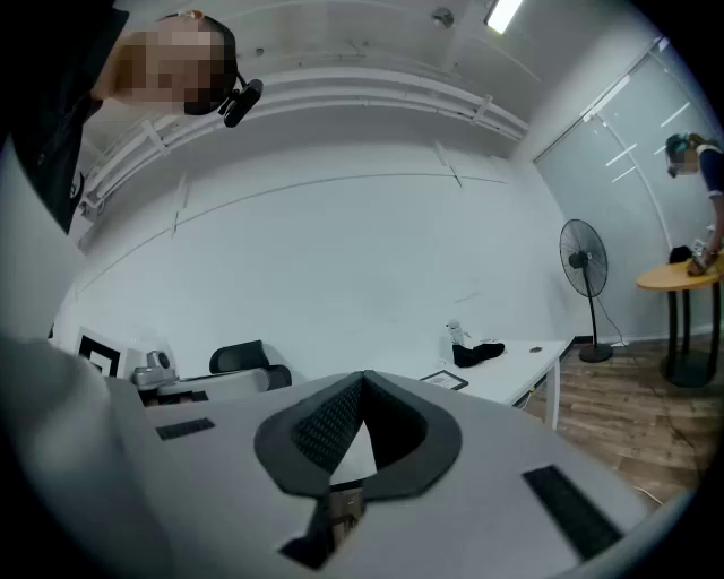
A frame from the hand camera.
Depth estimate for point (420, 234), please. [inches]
46.9 in
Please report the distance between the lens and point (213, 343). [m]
0.838 m
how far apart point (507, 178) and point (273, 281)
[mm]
2904 mm
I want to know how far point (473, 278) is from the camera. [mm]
1190 mm
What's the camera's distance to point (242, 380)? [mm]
114 mm
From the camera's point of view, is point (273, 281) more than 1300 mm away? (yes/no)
no
